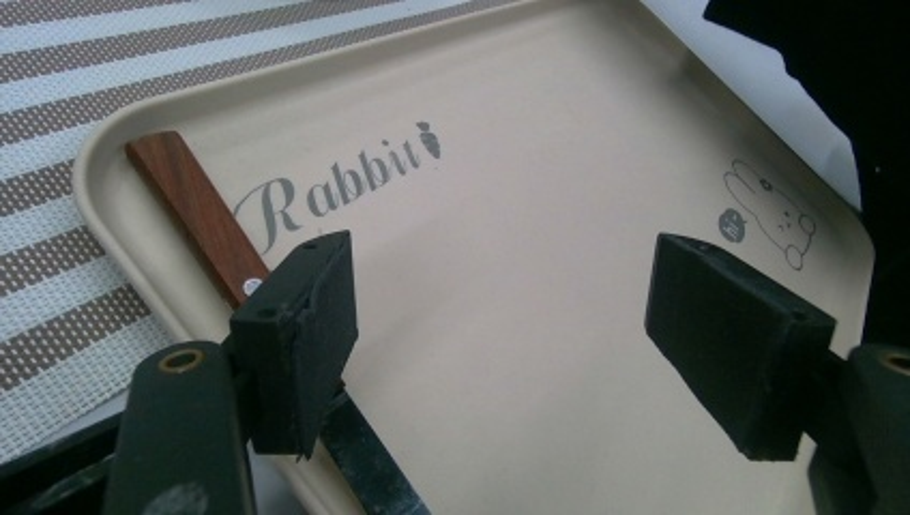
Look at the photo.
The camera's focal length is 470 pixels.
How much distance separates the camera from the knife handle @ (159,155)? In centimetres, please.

14.0 centimetres

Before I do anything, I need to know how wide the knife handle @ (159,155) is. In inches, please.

0.5 inches

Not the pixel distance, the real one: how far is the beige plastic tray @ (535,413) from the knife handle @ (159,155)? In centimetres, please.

14.6 centimetres

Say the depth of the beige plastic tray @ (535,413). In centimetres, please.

16.2 centimetres

